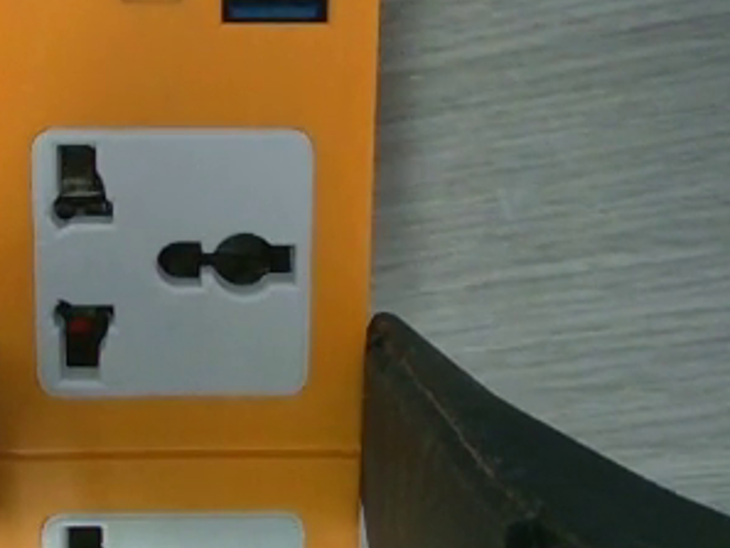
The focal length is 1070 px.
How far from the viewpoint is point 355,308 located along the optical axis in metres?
0.13

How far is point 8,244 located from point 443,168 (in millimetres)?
84

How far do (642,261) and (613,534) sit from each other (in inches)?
4.86

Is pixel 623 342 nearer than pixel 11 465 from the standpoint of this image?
No

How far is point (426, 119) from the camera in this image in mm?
180

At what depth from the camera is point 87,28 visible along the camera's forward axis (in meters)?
0.12

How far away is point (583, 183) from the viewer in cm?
18.6

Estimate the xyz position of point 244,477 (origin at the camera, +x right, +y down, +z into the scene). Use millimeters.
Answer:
(-15, 25, 134)

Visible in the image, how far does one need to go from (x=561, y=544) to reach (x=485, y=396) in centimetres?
4.1

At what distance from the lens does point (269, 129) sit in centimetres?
12.3

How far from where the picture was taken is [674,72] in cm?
17.9

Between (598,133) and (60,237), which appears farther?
(598,133)

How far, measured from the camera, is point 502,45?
0.575ft

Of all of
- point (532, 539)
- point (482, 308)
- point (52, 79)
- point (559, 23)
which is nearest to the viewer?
point (532, 539)

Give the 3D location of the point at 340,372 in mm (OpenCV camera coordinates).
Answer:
(-3, 12, 133)

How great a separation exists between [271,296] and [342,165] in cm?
1.8

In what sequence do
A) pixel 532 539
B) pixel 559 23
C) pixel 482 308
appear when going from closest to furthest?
pixel 532 539 < pixel 559 23 < pixel 482 308

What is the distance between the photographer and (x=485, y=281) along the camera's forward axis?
0.19 m

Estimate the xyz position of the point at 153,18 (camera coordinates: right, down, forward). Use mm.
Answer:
(-24, -29, 117)

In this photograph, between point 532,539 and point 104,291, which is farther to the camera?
point 104,291

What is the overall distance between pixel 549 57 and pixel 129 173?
0.271 feet

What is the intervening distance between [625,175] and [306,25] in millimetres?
83

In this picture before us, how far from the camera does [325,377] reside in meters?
0.13
